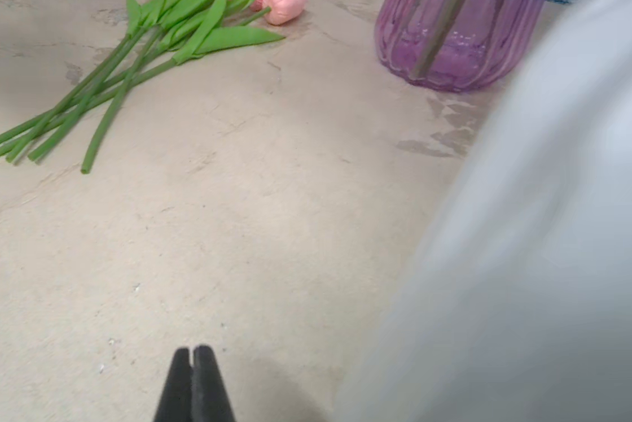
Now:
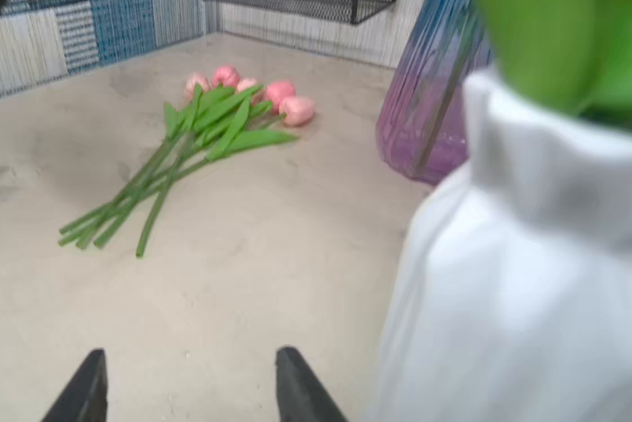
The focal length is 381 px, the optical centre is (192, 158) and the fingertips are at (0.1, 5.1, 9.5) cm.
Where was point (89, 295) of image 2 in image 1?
[20, 219]
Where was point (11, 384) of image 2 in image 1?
out of view
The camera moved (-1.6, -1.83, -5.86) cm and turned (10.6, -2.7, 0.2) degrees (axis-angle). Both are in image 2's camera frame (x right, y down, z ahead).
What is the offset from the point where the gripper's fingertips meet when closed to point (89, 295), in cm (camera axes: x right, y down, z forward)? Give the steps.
In image 1: (20, 219)
Lens distortion: small
Without the rotation = (20, 219) rotated by (-10.6, 2.7, -0.2) degrees = (34, 293)
Disparity in x = 34 - 89 = -55 px
Pixels from centre = 34 - 192 = -158 px
Depth = (focal length × move right - pixels from centre × move ahead) / disparity = (381 × (-1.6) - (-158) × (-5.86)) / (-55) = (-609.6 - 925.88) / (-55) = -1535.48 / (-55) = 27.9 cm
Right of the camera ≈ -7.6 cm
Down from the camera ≈ 9.4 cm
Offset = (right, down, depth) - fingertips = (-7.6, 9.4, 27.9) - (0.1, 5.1, 9.5) = (-7.7, 4.3, 18.4) cm
Between the fingers? no
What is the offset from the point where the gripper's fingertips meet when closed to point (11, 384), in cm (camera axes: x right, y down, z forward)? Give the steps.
In image 1: out of view, so can't triangulate
Depth ≈ 22.8 cm
Right of the camera ≈ -10.9 cm
Down from the camera ≈ 12.6 cm
Offset = (right, down, depth) - fingertips = (-10.9, 12.6, 22.8) - (0.1, 5.1, 9.5) = (-11.0, 7.5, 13.3) cm
Between the fingers? no
